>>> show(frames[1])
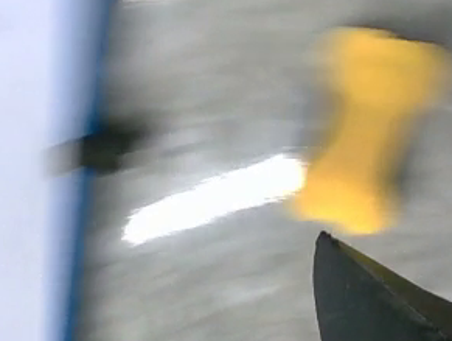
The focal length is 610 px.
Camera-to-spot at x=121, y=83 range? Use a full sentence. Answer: Looking through the camera, the spot at x=121, y=83 is about 25.9 centimeters away.
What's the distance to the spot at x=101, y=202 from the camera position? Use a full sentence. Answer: The camera sees the spot at x=101, y=202 at a depth of 28.5 centimeters.
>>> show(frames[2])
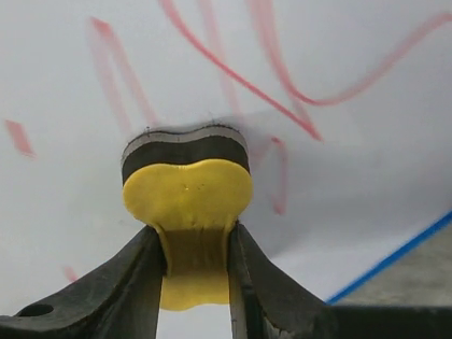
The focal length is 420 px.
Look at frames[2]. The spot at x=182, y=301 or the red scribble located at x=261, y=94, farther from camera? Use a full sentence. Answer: Of the two, the spot at x=182, y=301 and the red scribble located at x=261, y=94, the farther is the spot at x=182, y=301.
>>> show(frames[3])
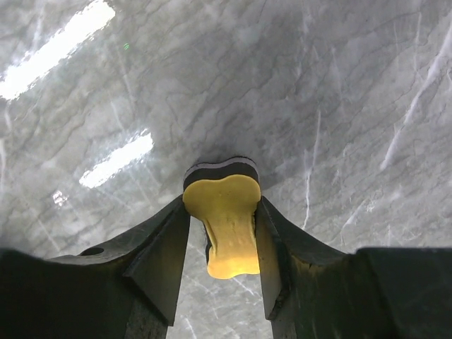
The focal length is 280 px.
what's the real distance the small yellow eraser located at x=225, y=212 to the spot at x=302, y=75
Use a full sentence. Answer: From the small yellow eraser located at x=225, y=212 to the spot at x=302, y=75 it is 7.3 centimeters.
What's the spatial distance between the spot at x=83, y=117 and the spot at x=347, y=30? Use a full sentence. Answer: Between the spot at x=83, y=117 and the spot at x=347, y=30, the distance is 12.3 centimeters.
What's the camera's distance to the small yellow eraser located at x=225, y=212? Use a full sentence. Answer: From where the picture was taken, the small yellow eraser located at x=225, y=212 is about 13.6 centimeters away.
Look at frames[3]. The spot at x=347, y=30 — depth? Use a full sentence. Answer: The camera is separated from the spot at x=347, y=30 by 11.7 centimeters.
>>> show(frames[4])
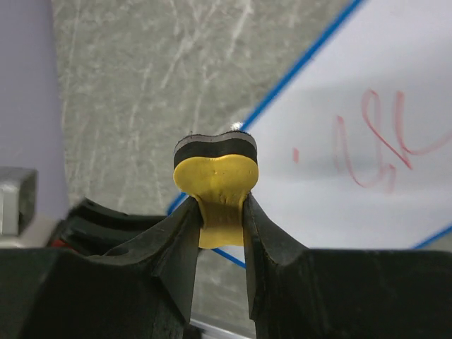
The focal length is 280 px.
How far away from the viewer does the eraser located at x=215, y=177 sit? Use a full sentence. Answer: Looking through the camera, the eraser located at x=215, y=177 is about 11.9 centimeters away.
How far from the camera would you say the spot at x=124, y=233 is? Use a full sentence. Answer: The estimated depth of the spot at x=124, y=233 from the camera is 22.4 centimeters.
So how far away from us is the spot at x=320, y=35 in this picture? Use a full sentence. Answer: From the lens, the spot at x=320, y=35 is about 31.6 centimeters away.
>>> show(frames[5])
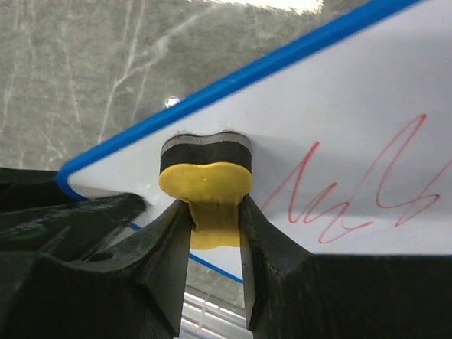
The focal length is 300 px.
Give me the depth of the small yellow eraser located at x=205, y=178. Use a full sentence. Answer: Judging by eye, the small yellow eraser located at x=205, y=178 is 12.2 centimeters from the camera.
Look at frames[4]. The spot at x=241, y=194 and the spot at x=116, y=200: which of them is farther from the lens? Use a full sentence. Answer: Of the spot at x=241, y=194 and the spot at x=116, y=200, the camera is farther from the spot at x=116, y=200.
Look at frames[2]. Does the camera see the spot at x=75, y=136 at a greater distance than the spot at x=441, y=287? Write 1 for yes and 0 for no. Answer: 0
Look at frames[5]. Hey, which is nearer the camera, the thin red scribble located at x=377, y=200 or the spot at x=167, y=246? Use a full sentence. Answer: Checking the thin red scribble located at x=377, y=200 against the spot at x=167, y=246, the one with less depth is the spot at x=167, y=246.
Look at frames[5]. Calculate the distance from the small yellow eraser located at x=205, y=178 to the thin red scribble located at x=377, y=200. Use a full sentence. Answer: distance from the small yellow eraser located at x=205, y=178 to the thin red scribble located at x=377, y=200 is roughly 9.3 centimeters
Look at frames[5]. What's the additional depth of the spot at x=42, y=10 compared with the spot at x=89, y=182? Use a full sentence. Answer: The additional distance from the camera to the spot at x=42, y=10, beyond the spot at x=89, y=182, is 13.5 centimeters.
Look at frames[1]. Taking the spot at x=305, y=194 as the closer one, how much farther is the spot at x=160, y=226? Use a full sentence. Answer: Measured from the camera, the spot at x=160, y=226 sits behind the spot at x=305, y=194 by 4.9 centimeters.
